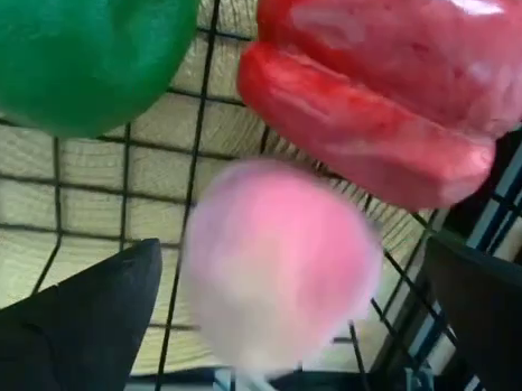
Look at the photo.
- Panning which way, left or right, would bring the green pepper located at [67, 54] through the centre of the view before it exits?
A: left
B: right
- A
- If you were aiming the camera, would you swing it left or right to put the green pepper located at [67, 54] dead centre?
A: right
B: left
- B
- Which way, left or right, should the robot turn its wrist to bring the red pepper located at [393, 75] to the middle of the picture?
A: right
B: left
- A
